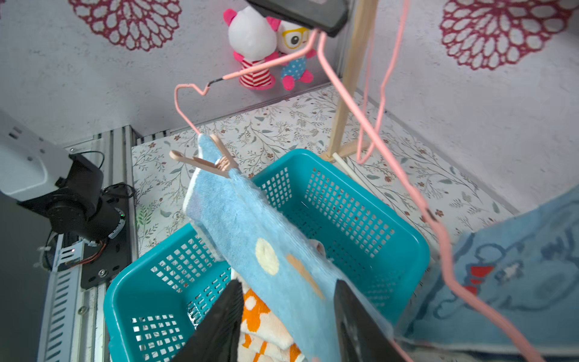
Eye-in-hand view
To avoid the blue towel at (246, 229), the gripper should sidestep right.
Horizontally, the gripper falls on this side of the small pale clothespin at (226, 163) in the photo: right
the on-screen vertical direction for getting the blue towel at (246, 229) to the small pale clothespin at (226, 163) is up
